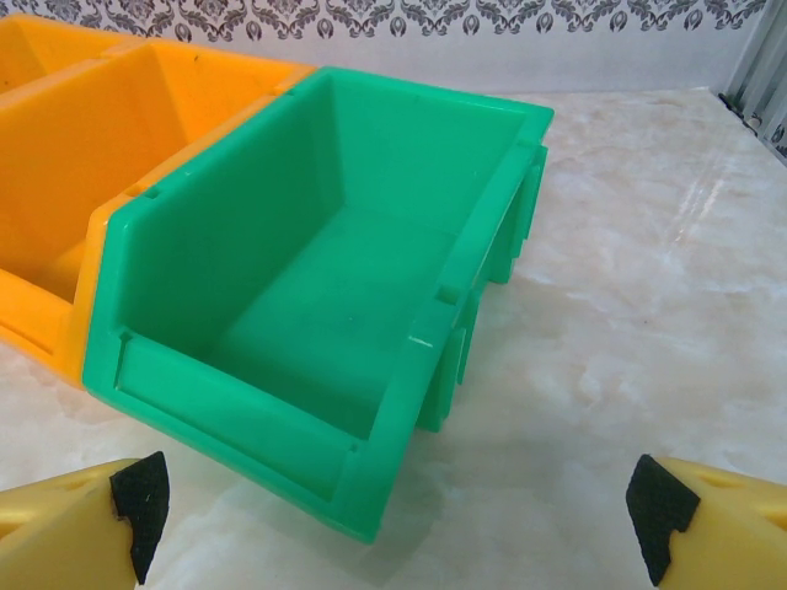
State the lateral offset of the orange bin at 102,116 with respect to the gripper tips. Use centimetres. 16.0 to the left
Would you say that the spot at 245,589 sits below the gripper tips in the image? yes
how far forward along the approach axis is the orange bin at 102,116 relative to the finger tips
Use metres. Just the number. 0.214
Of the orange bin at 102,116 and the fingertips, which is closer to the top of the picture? the orange bin at 102,116
